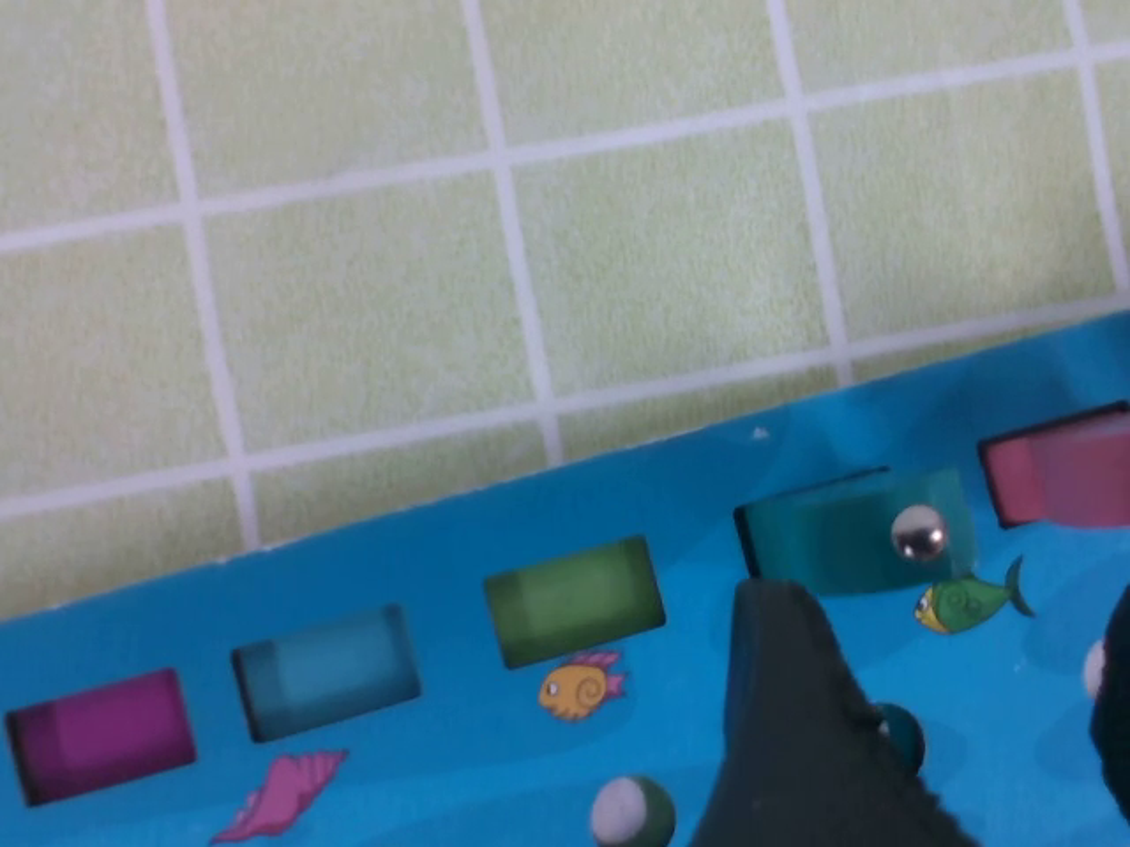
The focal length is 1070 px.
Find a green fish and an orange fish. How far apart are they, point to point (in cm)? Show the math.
Green fish: at (950, 607), depth ≈ 16.2 cm
Orange fish: at (574, 689), depth ≈ 16.1 cm
Gap in the image plane ≈ 5.8 cm
Depth gap = 16.2 - 16.1 = 0.1 cm
Distance = sqrt(gap in the image plane^2 + depth gap^2) = sqrt(5.8^2 + 0.1^2) = 5.8 cm
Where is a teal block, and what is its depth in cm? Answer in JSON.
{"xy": [821, 537], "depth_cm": 13.8}
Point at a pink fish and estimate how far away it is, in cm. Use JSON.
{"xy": [295, 780], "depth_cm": 15.9}
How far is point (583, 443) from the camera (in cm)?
17.1
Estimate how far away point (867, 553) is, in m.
0.132
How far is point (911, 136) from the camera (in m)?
0.178
